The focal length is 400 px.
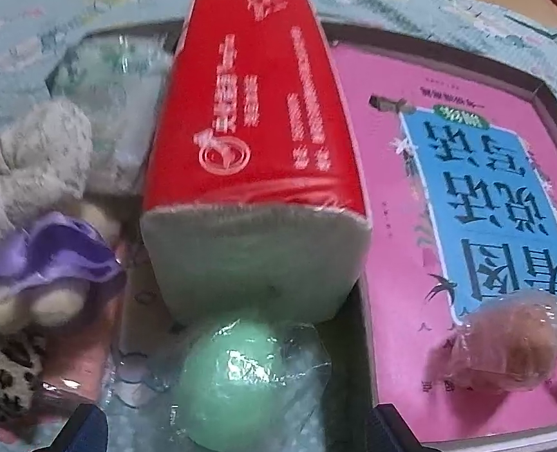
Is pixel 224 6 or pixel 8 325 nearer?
pixel 8 325

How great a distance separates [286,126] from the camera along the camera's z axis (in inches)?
5.29

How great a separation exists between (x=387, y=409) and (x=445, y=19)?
1.577ft

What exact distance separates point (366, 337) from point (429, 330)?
0.055 metres

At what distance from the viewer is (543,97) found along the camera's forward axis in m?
0.306

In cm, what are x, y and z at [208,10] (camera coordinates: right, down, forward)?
(-3.3, -11.8, 19.0)

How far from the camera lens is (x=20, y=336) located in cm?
11.9

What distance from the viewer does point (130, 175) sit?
6.72 inches

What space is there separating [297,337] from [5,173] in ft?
0.506

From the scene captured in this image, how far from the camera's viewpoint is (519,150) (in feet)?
0.903

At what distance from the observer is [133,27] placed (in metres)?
0.231

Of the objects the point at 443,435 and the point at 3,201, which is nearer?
the point at 3,201

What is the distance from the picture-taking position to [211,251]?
0.423ft

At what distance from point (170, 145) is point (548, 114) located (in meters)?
0.346

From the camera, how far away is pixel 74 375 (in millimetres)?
137

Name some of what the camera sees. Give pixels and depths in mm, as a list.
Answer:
- wrapped peach ball (512, 346): 132 mm
- purple plush (55, 275): 117 mm
- green wrapped ball (241, 384): 132 mm
- red tissue pack (254, 134): 131 mm

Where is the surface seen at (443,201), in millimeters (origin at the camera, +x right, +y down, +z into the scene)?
(101, -18, 229)

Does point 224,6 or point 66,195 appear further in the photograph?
point 224,6
